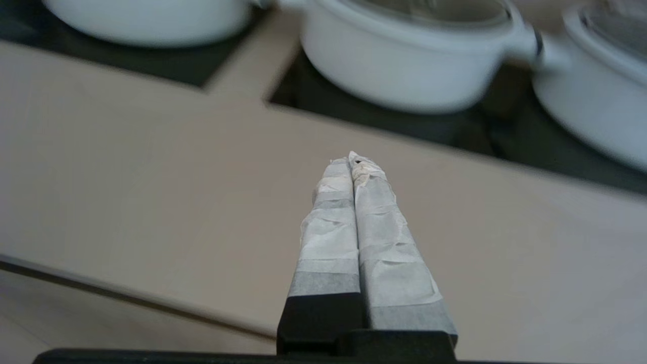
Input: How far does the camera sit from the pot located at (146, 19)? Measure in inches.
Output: 17.5 inches
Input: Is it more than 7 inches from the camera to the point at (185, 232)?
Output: yes
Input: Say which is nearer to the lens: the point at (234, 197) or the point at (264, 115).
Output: the point at (234, 197)
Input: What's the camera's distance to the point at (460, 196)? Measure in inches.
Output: 14.0 inches
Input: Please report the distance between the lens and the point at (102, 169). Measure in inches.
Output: 12.4 inches
